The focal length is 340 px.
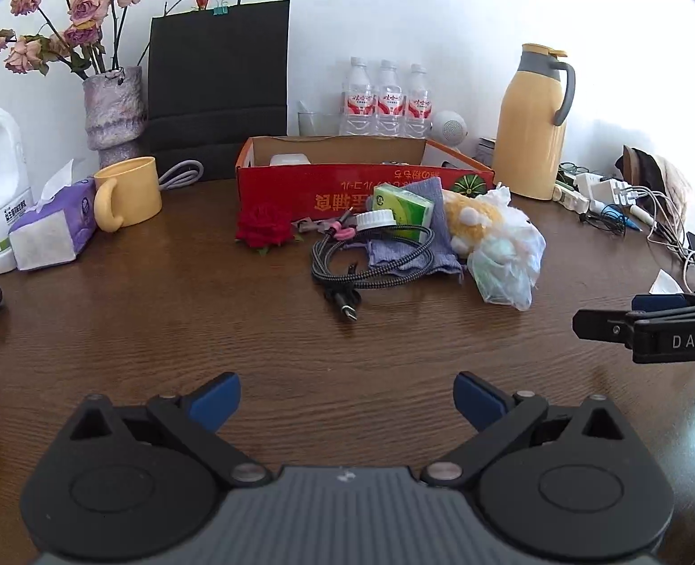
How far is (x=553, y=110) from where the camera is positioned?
1.539 ft

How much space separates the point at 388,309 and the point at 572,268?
262 mm

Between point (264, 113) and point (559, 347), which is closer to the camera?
point (559, 347)

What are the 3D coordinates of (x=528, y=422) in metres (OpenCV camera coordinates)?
(0.048, 0.036, 0.073)

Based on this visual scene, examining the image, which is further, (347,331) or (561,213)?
(561,213)

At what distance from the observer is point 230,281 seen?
0.926ft

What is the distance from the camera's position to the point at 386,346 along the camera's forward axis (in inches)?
8.94

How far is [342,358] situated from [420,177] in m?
0.26

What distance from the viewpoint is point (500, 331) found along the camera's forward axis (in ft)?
0.80

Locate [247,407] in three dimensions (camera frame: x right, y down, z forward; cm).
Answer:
(-5.8, 7.2, 17.8)

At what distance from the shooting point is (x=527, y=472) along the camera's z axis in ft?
0.17

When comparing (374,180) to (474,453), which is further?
(374,180)

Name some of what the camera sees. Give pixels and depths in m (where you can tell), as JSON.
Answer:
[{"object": "clear plastic bag", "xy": [507, 261]}, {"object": "white lid", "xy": [377, 219], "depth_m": 0.325}, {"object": "yellow mug", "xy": [126, 196], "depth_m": 0.360}, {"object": "yellow-and-white plush toy", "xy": [471, 216], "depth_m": 0.305}, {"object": "yellow jug", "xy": [533, 127], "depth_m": 0.500}, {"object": "green carton", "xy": [403, 207], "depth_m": 0.336}]

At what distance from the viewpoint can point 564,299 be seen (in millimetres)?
286

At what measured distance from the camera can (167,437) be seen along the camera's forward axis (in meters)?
0.07

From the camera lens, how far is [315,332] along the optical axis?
235 mm

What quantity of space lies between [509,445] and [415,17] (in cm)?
77.2

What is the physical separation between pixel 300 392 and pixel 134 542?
16.0 cm
